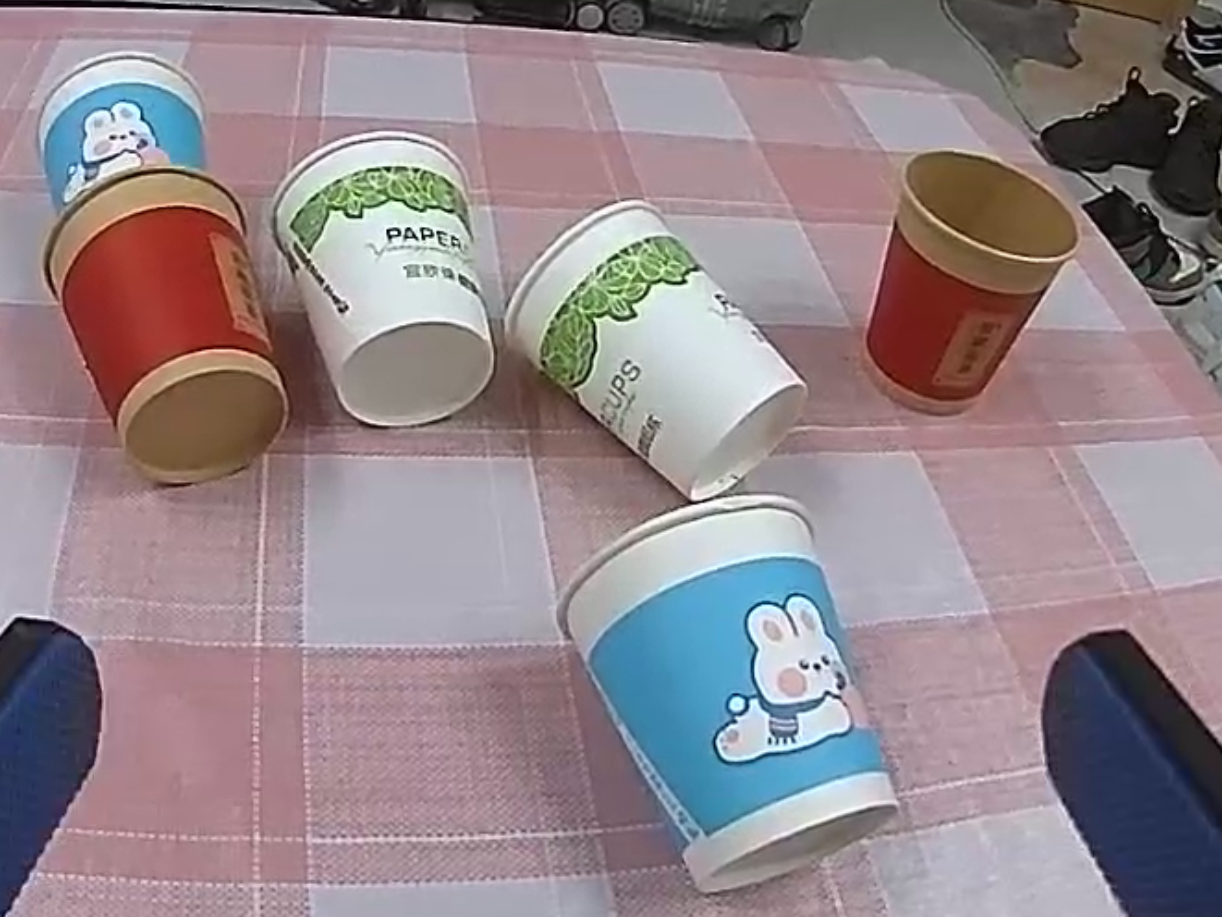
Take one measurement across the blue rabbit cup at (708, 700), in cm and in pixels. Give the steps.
Real size: about 6.6 cm
Endpoints: (621, 743), (844, 635)
Size in pixels = sqrt((844 - 621)^2 + (743 - 635)^2) = 248 px
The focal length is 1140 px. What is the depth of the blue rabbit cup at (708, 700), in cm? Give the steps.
Depth = focal length * real size / size in pixels = 1140 * 6.6 / 248 = 30.3 cm
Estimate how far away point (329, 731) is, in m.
0.311
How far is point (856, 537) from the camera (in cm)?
40.1
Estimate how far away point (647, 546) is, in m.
0.298
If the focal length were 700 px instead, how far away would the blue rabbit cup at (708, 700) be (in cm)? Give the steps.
Depth = focal length * real size / size in pixels = 700 * 6.6 / 248 = 18.6 cm
